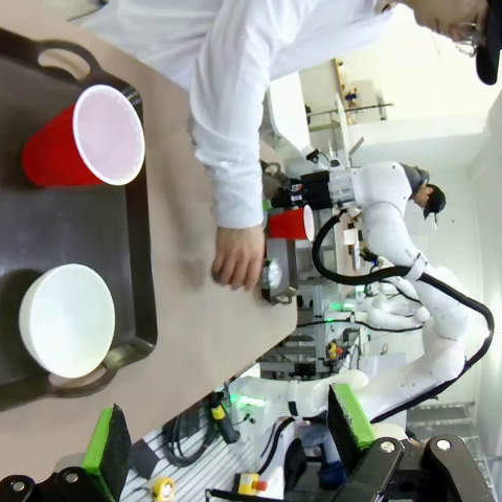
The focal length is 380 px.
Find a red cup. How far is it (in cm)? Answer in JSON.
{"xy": [294, 225], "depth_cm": 106.8}
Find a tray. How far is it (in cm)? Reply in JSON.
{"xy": [20, 229], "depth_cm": 38.0}
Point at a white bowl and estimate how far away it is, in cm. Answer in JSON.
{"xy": [67, 311], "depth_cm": 37.3}
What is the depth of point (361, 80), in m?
4.379
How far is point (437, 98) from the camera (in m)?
3.819
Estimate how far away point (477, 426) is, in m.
3.742
